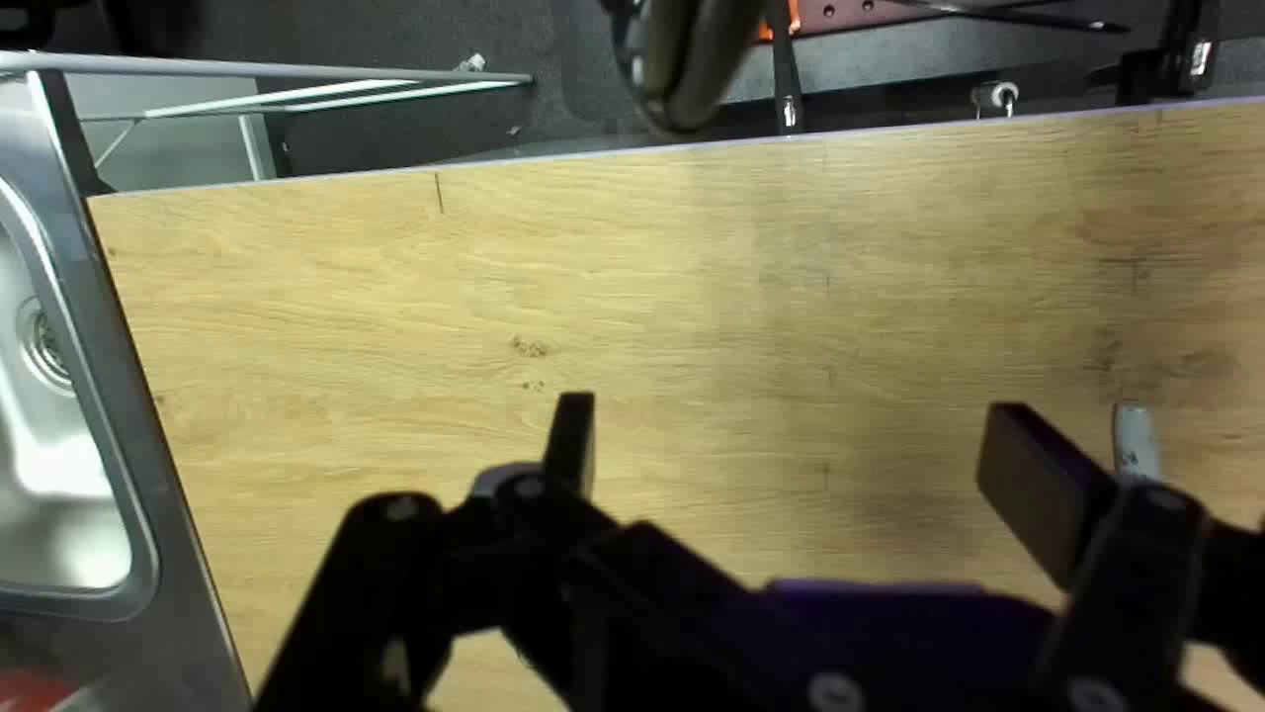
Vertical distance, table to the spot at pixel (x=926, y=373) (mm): 0
